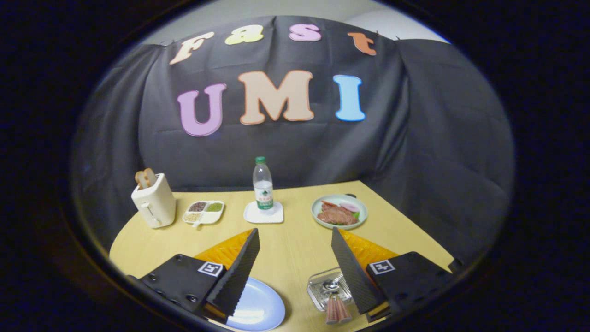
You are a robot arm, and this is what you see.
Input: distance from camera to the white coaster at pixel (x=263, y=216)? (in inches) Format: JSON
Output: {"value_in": 19.9}
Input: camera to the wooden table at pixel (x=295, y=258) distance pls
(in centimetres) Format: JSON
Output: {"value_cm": 32.2}
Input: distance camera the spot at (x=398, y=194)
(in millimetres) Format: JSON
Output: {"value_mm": 861}
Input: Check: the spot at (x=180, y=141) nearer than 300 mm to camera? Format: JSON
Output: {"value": false}
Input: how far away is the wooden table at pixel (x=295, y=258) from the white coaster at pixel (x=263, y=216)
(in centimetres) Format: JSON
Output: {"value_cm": 22.7}
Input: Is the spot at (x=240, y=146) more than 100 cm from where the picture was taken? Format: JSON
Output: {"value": false}
